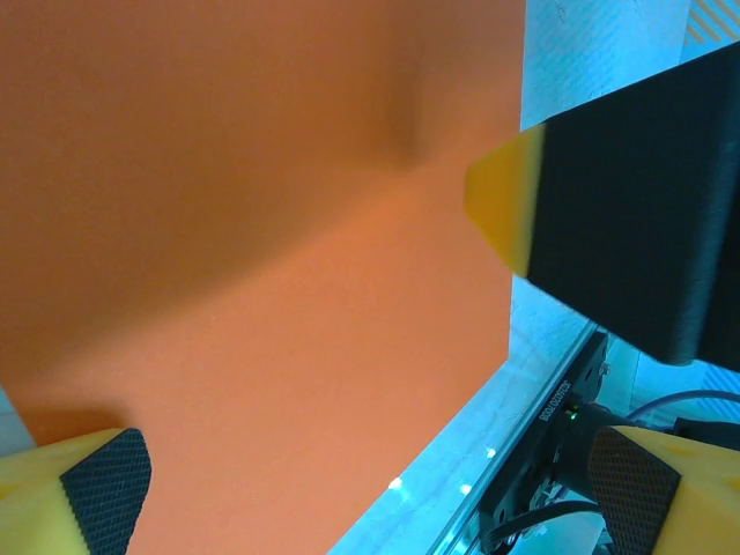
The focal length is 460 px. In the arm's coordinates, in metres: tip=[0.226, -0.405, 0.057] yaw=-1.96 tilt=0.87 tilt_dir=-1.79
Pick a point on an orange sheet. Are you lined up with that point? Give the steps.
Orange sheet: at (256, 256)
Going straight down, the gripper lands at: (253, 386)
Offset right in the picture ≈ 0.003 m
Offset up in the picture ≈ 0.034 m
Picture right, in the arm's axes = (cos(yaw), sin(yaw)) = (cos(-1.96), sin(-1.96)) = (-0.379, -0.925)
Picture up, in the arm's axes = (-sin(yaw), cos(yaw)) = (0.925, -0.379)
Move = offset right * picture right + offset up * picture up = 0.003 * (-0.379, -0.925) + 0.034 * (0.925, -0.379) = (0.030, -0.016) m
New position = tip + move = (0.226, -0.405) + (0.030, -0.016) = (0.256, -0.421) m
Length of the move = sqrt(0.030^2 + (-0.016)^2) = 0.034 m
Lined up (within 0.02 m)? 0.034 >= 0.02, so no
